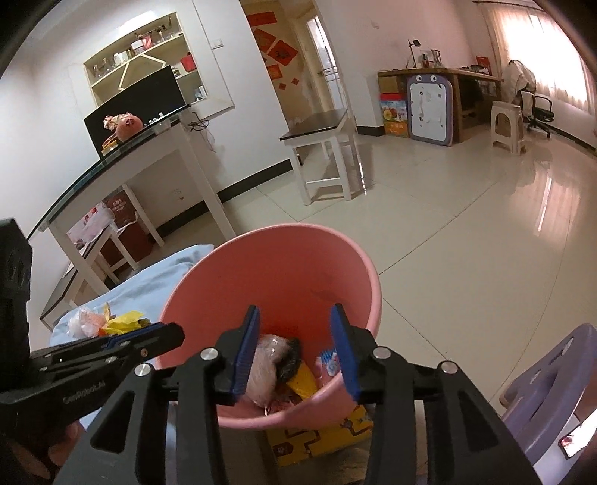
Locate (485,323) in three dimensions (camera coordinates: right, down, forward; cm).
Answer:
(61.0, 22.8, 53.1)

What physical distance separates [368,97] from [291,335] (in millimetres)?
2587

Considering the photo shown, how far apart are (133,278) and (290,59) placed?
3434 mm

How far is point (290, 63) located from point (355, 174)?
230.5 cm

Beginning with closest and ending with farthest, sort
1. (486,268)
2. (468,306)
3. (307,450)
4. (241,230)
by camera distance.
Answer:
(307,450)
(468,306)
(486,268)
(241,230)

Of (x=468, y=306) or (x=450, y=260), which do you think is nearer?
(x=468, y=306)

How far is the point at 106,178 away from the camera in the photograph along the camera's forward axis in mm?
526

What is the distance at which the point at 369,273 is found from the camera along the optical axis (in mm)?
174

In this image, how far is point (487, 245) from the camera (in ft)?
2.455

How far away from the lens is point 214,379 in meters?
0.068

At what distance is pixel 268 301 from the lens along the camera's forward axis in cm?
31.6

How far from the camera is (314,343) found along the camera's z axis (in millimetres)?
359

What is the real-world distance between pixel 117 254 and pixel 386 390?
208.7cm

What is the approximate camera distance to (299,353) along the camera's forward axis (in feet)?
0.982

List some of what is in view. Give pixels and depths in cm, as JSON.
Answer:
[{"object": "yellow printed carton", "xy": [317, 437], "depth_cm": 26.3}, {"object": "bubble wrap", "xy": [267, 369], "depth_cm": 25.2}]

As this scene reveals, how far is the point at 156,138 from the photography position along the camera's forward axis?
0.550m

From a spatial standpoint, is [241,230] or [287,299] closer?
[287,299]

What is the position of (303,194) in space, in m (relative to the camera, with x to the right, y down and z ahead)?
(0.038, -0.359, 1.384)
